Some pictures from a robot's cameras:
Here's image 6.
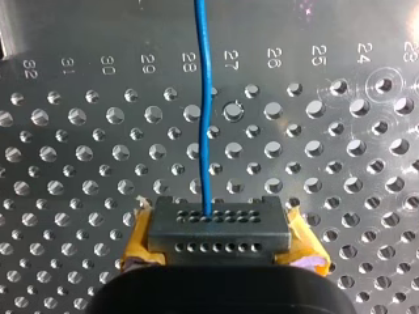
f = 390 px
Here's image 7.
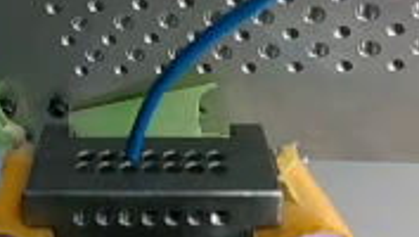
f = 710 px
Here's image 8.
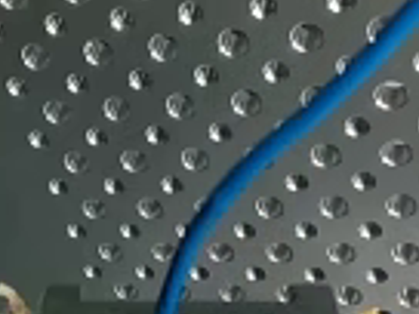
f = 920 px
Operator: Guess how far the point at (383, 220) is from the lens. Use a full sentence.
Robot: The distance from the camera to the point at (383, 220) is 0.292m.
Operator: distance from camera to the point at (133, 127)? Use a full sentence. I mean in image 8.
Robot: The distance from the camera to the point at (133, 127) is 0.288m.
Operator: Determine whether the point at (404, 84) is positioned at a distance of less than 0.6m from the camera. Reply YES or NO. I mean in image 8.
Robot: YES
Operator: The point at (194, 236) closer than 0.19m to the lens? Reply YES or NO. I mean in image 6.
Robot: YES
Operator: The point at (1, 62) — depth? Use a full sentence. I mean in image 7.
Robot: The camera's distance to the point at (1, 62) comes out to 0.347m.
